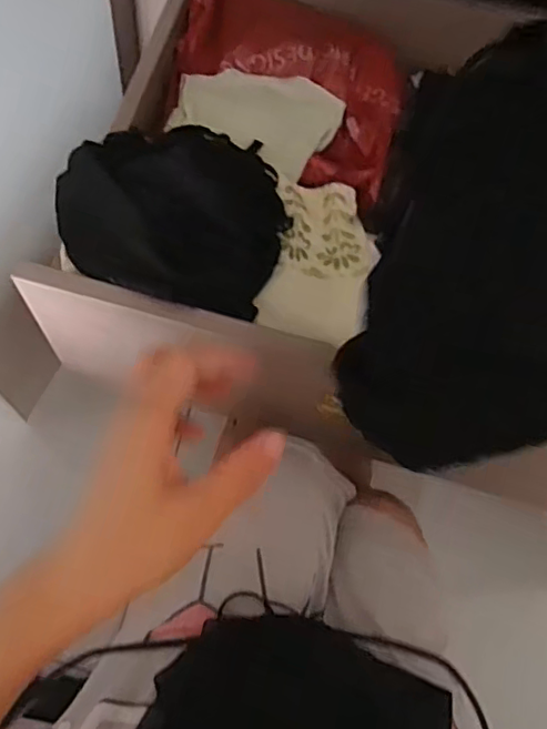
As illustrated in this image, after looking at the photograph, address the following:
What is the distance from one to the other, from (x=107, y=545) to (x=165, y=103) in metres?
0.523

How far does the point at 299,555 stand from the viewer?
0.496m

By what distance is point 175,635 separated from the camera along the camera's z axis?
1.457ft

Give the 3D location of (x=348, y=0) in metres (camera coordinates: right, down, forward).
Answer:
(0.080, -0.393, 0.686)

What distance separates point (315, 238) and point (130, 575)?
0.413 m

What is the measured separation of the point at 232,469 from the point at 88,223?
300 millimetres

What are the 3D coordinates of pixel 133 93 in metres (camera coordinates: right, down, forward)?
(-0.136, -0.261, 0.594)

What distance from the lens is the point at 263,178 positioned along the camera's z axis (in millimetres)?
588

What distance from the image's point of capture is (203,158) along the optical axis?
548 mm

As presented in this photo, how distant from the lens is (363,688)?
44.4 centimetres

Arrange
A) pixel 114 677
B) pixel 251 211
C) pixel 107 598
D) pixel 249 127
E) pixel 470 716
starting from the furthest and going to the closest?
1. pixel 249 127
2. pixel 251 211
3. pixel 470 716
4. pixel 114 677
5. pixel 107 598

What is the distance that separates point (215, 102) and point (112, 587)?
1.685 ft

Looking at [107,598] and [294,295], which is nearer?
[107,598]

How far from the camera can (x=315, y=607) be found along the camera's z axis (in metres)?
0.496

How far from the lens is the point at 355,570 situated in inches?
20.38

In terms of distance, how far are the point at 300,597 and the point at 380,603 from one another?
0.214ft

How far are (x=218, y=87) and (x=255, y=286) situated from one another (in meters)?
0.241

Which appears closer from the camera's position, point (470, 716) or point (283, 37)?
point (470, 716)

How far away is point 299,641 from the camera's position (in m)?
0.455

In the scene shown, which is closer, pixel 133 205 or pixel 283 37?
pixel 133 205

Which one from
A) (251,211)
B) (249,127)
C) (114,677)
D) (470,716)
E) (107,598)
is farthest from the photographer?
(249,127)

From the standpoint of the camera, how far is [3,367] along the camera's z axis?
0.764 metres

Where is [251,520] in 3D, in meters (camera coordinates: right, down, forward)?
(-0.019, 0.120, 0.495)
